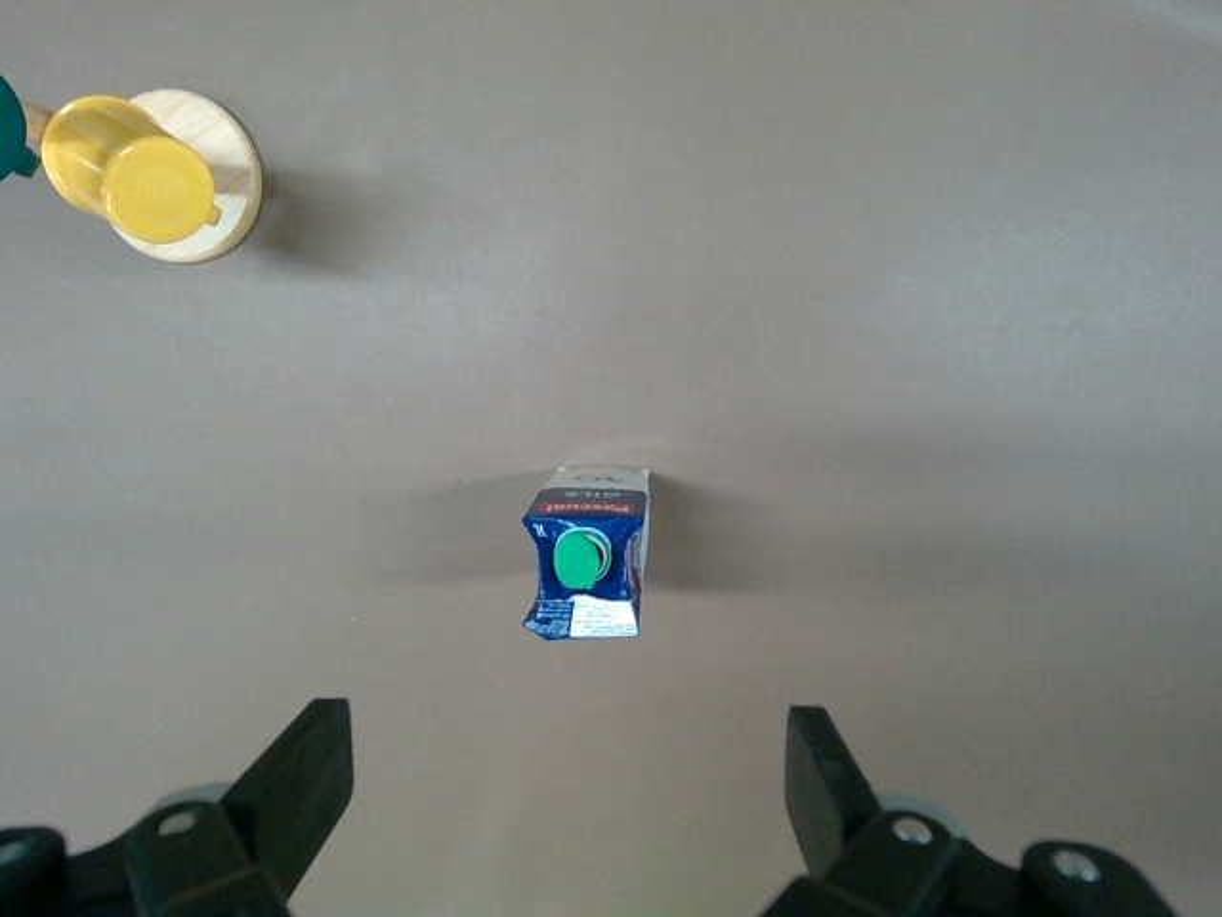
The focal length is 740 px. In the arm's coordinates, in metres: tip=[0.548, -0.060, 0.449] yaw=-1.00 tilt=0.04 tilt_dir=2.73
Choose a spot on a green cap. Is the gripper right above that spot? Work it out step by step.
Green cap: at (583, 549)
Where the gripper would land: (616, 521)
Error right in the image ~ -0.019 m
Error up in the image ~ -0.013 m
Image right, in the arm's axes = (cos(yaw), sin(yaw)) = (cos(-1.00), sin(-1.00)) = (0.540, -0.841)
Image up, in the arm's axes = (-sin(yaw), cos(yaw)) = (0.841, 0.540)
Move = error right * image right + error up * image up = -0.019 * (0.540, -0.841) + (-0.013) * (0.841, 0.540) = (-0.021, 0.009) m
Goal = tip + move = (0.548, -0.060) + (-0.021, 0.009) = (0.527, -0.051) m
Length of the move = sqrt((-0.021)**2 + 0.009**2) = 0.023 m
Lined up (within 0.02 m)? 0.023 >= 0.02, so no
